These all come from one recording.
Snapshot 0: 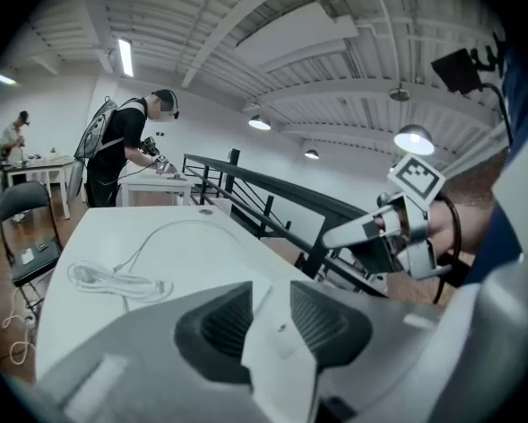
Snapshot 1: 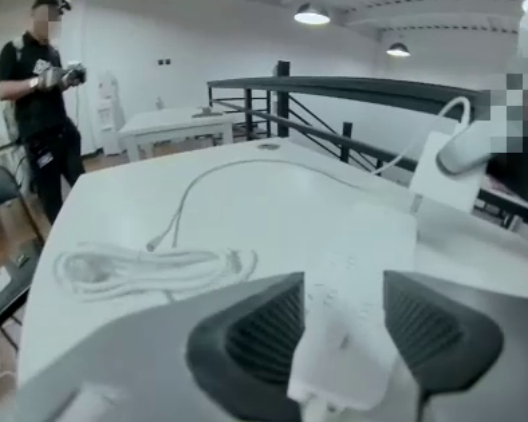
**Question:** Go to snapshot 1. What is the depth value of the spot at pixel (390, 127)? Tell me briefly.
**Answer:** The depth is 12.6 feet.

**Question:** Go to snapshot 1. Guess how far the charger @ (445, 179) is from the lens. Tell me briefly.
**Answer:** Somewhere near 0.4 feet.

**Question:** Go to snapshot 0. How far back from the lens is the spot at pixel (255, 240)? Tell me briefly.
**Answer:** 1.6 feet, roughly.

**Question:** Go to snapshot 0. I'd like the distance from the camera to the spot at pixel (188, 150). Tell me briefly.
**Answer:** 10.3 feet from the camera.

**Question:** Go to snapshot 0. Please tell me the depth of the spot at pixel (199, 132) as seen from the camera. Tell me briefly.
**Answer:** Looks like 10.2 feet.

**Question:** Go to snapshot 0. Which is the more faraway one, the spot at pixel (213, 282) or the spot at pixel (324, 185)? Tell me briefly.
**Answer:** Looks like the spot at pixel (324, 185).

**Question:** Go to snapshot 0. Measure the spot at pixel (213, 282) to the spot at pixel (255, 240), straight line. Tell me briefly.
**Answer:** It comes to 0.8 feet.

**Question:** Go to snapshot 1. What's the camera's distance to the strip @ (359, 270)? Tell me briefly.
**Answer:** It's 0.6 feet away.

